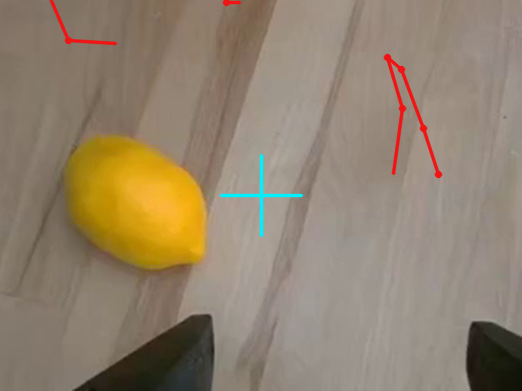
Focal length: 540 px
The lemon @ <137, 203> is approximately 6.4 centimeters in width.
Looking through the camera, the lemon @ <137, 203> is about 21.9 centimeters away.
